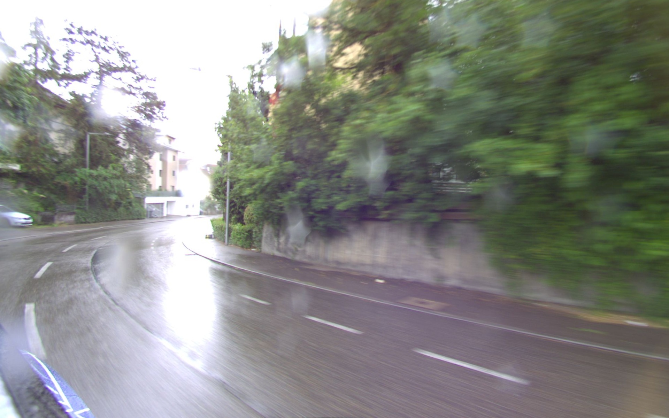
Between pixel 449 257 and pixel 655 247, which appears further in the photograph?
pixel 449 257

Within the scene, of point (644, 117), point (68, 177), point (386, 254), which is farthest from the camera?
point (68, 177)

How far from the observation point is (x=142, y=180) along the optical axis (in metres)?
45.2

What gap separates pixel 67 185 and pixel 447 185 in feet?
123

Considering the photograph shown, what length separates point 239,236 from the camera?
16.1 metres

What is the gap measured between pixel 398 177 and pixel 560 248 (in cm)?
394

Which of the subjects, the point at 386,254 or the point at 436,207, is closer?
the point at 436,207

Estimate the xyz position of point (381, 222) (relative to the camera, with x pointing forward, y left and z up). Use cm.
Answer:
(846, -127, -34)

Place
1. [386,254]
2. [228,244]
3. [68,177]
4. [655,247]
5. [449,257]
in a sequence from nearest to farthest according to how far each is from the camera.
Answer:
[655,247], [449,257], [386,254], [228,244], [68,177]

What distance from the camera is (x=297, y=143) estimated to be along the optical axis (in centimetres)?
1089

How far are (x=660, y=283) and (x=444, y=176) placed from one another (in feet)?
11.8

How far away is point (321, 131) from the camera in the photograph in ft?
34.2

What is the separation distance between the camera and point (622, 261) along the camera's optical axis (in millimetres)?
5208

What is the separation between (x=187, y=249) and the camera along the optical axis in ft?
45.8

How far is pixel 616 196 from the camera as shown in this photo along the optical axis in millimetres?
5154

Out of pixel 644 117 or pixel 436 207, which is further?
pixel 436 207

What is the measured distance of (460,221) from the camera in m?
6.98

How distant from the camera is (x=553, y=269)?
5.63 metres

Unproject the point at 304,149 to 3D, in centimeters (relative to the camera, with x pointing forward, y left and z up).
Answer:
(1057, 76, 173)

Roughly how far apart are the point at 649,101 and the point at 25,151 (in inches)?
1541

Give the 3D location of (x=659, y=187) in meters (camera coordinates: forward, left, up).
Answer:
(4.57, -4.34, 0.26)

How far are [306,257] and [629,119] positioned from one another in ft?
27.4

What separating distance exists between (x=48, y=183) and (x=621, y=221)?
124 feet
